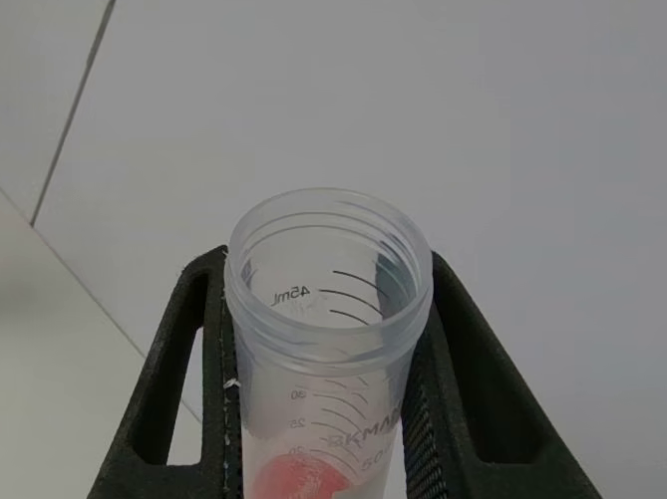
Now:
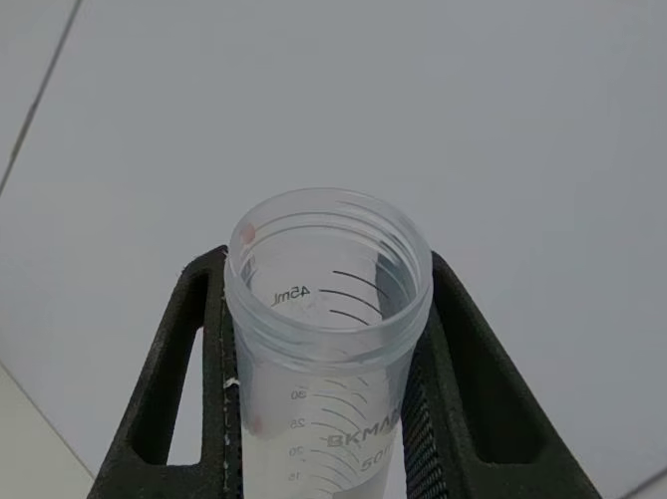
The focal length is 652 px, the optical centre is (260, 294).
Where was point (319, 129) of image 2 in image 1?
[461, 15]
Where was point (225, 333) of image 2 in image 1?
on the gripper
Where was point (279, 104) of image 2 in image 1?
out of view
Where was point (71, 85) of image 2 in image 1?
out of view
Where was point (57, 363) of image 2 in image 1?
[145, 287]
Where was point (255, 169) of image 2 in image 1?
[378, 67]
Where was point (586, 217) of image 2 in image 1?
out of view
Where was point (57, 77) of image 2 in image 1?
out of view
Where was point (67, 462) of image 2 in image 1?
hidden
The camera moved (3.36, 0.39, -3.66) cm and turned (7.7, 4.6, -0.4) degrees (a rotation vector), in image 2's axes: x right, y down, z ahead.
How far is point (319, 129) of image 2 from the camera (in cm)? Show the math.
Match in image 1: (461, 15)
Lens distortion: small
Without the rotation = (461, 15) rotated by (-7.7, -4.6, 0.4) degrees = (399, 119)
Disparity in x = 399 - 319 = 80 px
Pixels from centre = 399 - 260 = 139 px
Depth = (focal length * move right - pixels from centre * move ahead) / disparity = (652 * 3.36 - 139 * (-3.66)) / 80 = (2190.72 - (-508.74)) / 80 = 2699.46 / 80 = 33.7 cm
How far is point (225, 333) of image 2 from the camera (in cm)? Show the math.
Match in image 1: it moves with the camera, so can't triangulate
Depth by eye ~ 14.9 cm
